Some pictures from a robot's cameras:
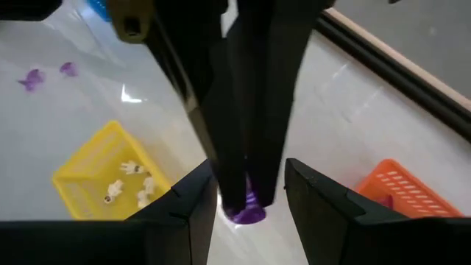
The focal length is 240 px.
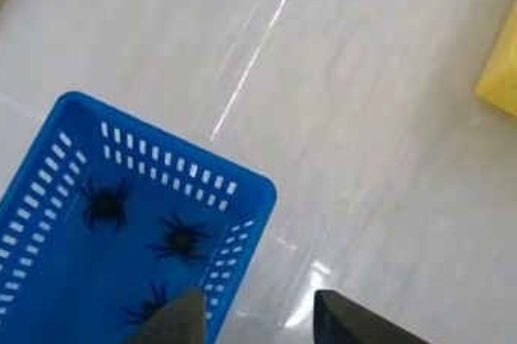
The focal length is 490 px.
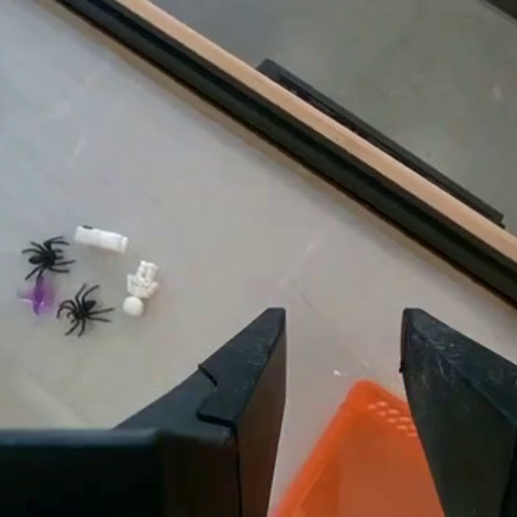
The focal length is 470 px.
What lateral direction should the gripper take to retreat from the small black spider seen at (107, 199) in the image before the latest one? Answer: right
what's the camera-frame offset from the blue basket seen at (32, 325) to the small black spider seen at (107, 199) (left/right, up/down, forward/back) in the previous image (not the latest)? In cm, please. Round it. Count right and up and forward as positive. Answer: 4, 7, 1
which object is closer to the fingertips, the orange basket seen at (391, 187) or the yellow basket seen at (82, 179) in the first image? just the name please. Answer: orange basket
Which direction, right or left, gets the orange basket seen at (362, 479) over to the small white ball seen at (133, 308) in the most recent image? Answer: left
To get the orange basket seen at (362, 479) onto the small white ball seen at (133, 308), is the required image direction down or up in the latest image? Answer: up
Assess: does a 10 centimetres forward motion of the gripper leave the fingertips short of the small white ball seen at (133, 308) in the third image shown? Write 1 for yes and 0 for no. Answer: 1
